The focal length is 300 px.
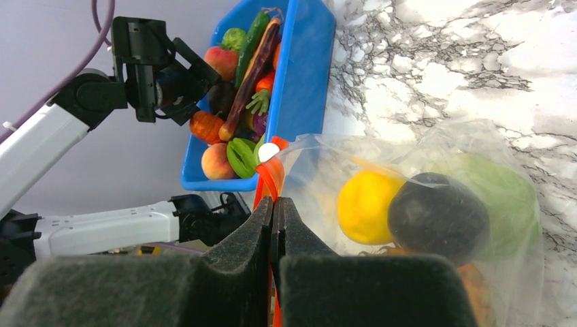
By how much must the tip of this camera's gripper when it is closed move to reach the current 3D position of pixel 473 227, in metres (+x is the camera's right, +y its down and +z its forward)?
(0.131, 0.024, 0.050)

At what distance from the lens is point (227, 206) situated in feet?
2.182

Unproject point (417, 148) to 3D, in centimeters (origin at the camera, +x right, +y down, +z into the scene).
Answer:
(15.7, -2.1, 36.4)

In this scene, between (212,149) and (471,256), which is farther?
(212,149)

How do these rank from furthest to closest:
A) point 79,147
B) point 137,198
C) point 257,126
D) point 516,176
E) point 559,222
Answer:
point 137,198 → point 79,147 → point 257,126 → point 516,176 → point 559,222

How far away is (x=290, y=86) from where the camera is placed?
0.434 m

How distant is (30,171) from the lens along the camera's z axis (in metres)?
0.375

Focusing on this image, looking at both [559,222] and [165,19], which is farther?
[165,19]

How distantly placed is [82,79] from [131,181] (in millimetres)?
436

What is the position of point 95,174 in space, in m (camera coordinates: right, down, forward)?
(-0.469, 0.022, 0.702)

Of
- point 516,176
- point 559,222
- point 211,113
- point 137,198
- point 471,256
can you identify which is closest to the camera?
point 471,256

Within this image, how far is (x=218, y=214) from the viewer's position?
0.571 metres

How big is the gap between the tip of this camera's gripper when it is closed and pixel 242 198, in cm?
51.2

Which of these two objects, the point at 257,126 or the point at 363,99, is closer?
the point at 363,99

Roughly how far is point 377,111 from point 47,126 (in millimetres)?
438

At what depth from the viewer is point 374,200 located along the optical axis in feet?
0.790

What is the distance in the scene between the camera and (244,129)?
0.577 metres

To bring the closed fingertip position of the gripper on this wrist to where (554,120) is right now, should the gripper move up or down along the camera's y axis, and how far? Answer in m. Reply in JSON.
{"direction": "up", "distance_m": 0.060}

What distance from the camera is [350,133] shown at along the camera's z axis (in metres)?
0.459

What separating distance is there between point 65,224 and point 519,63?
625mm

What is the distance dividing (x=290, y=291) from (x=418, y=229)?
0.653 ft

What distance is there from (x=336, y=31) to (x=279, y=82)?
21.4cm

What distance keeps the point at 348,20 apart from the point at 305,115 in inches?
8.34

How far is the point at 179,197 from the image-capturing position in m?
0.552

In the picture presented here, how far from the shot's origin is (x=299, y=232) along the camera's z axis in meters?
0.095

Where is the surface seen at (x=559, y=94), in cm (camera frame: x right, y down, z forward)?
(25.4, -6.7, 27.5)

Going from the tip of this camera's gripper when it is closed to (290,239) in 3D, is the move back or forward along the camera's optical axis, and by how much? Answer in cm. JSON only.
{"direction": "back", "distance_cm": 6.1}
